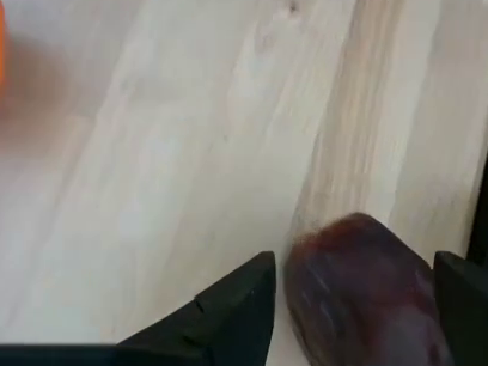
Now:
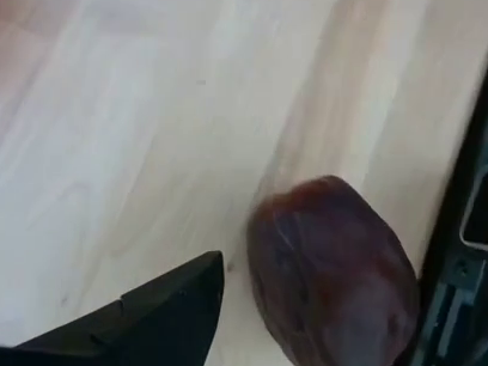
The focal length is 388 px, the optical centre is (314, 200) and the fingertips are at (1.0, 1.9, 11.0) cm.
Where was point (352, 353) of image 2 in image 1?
out of view
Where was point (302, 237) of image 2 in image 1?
[335, 278]
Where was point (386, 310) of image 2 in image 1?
[425, 341]
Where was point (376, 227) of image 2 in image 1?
[406, 260]
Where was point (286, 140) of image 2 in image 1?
[311, 180]
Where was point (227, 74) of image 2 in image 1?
[249, 128]
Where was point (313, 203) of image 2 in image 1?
[343, 244]
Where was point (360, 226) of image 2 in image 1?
[390, 261]
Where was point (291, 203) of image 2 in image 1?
[321, 245]
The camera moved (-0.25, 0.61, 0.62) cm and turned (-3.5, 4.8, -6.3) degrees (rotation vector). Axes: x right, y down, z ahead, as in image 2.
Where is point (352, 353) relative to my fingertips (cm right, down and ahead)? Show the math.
In image 1: out of view, so can't triangulate
Depth ~ 13.3 cm
Right of the camera = (x - centre x) * depth / focal length = (352 - 314) * 13.3 / 388 = 1.3 cm
Down from the camera = (y - centre y) * depth / focal length = (353 - 200) * 13.3 / 388 = 5.2 cm
Offset = (right, down, depth) - fingertips = (1.3, 5.2, 13.3) - (1.0, 1.9, 11.0) = (0.3, 3.3, 2.3) cm
Between the fingers? no
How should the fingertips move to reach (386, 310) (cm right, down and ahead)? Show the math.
In image 1: (425, 341)
Lens distortion: small
Corrected for the turn = (425, 341) rotated by (3.5, -4.8, 6.3) degrees = (375, 322)
Disparity in y = 322 - 310 = 12 px
Pixels from centre = 322 - 200 = 122 px
Depth = (focal length * move down - pixels from centre * move ahead) / disparity = (388 * 0.61 - 122 * 0.62) / 12 = (236.68 - 75.64) / 12 = 161.04 / 12 = 13.4 cm
Right of the camera = (x - centre x) * depth / focal length = (386 - 314) * 13.4 / 388 = 2.5 cm
Down from the camera = (y - centre y) * depth / focal length = (310 - 200) * 13.4 / 388 = 3.8 cm
Offset = (right, down, depth) - fingertips = (2.5, 3.8, 13.4) - (1.0, 1.9, 11.0) = (1.5, 1.9, 2.4) cm
Between the fingers? no
